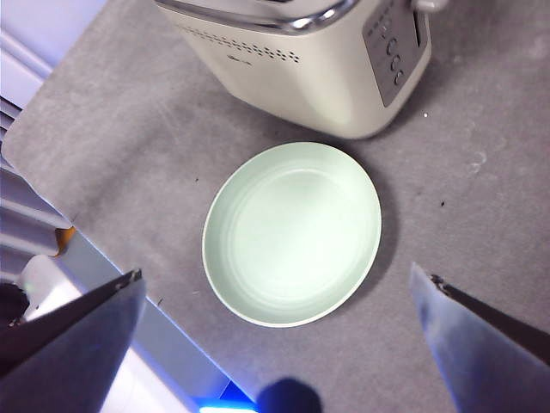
What is the depth value of the plate at (292, 231)?
Answer: About 41.4cm from the camera.
how far away is the surface at (335, 181) from the camera in this shot
Answer: Depth: 41.0cm.
what is distance of the surface at (512, 303) to the camera
Answer: Estimated at 31.4cm.
Is the surface at (437, 350) set back farther from the camera than the surface at (494, 116)? (Y/N)
Answer: N.
which is deeper the surface at (536, 28) or the surface at (378, 373)
Answer: Looks like the surface at (536, 28).
From where this photo was taken, how far away is the surface at (481, 77)?
Answer: Approximately 39.8cm.
